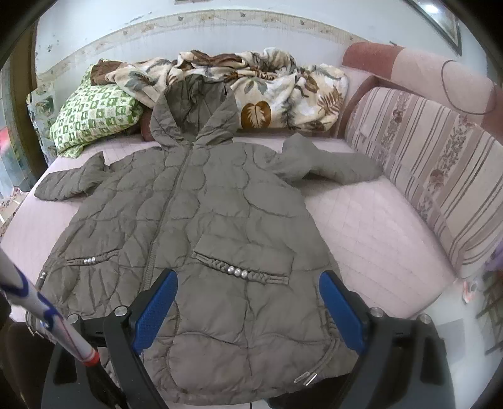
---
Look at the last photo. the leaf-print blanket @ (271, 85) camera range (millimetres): 618
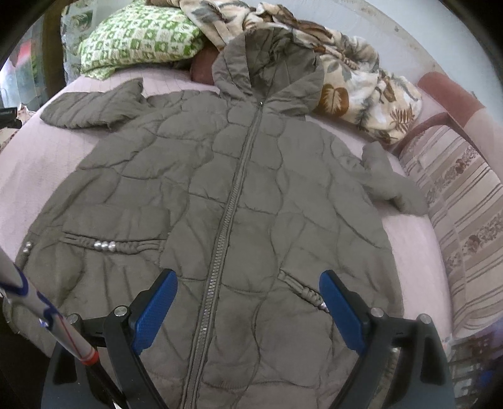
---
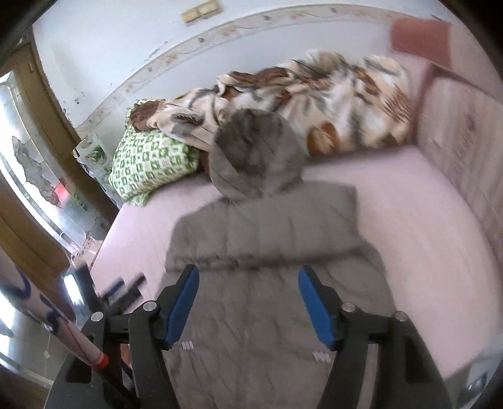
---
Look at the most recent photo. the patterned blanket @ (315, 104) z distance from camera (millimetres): 533
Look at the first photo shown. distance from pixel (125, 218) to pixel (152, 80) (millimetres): 607
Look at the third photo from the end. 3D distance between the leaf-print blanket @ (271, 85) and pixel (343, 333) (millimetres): 786
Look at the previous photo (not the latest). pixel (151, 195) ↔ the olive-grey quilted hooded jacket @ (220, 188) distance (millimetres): 86
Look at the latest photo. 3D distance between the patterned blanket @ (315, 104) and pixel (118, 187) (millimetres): 910
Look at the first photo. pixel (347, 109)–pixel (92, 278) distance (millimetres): 986
